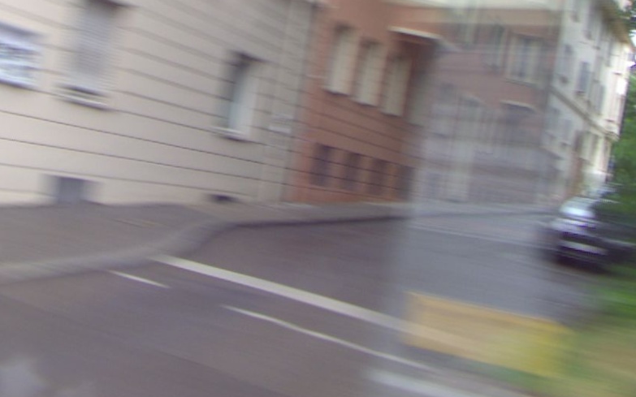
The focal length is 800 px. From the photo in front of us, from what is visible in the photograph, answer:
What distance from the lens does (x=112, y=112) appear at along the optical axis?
12340 mm

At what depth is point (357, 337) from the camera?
25.9ft

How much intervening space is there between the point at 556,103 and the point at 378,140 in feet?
74.6

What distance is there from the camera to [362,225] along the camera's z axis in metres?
18.7

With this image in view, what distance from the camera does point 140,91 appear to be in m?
12.9

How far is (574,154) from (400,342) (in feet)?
151

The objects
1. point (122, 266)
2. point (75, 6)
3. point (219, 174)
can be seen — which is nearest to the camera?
point (122, 266)

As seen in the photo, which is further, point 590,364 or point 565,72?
point 565,72

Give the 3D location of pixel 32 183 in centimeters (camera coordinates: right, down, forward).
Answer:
(-406, -20, 1099)

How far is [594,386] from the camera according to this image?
23.2ft

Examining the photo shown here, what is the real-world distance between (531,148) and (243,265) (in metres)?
32.2

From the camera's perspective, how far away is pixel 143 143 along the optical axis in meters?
13.2

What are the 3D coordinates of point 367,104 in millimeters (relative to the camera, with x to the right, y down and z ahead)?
(1204, -2374, 21657)

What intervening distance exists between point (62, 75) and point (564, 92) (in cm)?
3667

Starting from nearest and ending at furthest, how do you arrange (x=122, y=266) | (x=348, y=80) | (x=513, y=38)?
(x=513, y=38) → (x=122, y=266) → (x=348, y=80)

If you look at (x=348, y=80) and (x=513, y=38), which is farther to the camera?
(x=348, y=80)

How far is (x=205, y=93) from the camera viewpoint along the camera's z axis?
14656 millimetres

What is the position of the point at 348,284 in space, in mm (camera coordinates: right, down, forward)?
(339, 1031, 10376)

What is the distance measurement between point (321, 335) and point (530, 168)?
113 feet

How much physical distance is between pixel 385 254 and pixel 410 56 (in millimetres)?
11056

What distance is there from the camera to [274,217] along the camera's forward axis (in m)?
15.6

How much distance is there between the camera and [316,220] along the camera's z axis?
55.7 feet

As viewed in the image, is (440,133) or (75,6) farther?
(440,133)
